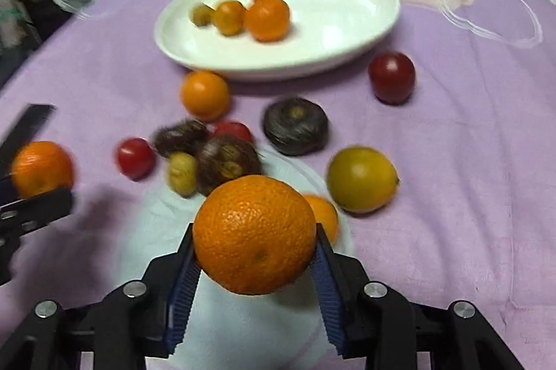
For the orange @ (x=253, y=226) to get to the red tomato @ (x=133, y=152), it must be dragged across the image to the left.
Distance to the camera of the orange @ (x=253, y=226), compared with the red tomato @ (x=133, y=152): closer.
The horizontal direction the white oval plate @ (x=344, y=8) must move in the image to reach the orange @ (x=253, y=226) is left.
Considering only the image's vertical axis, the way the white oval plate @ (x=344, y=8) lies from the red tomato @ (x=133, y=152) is up.
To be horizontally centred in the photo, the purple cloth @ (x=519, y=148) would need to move left.
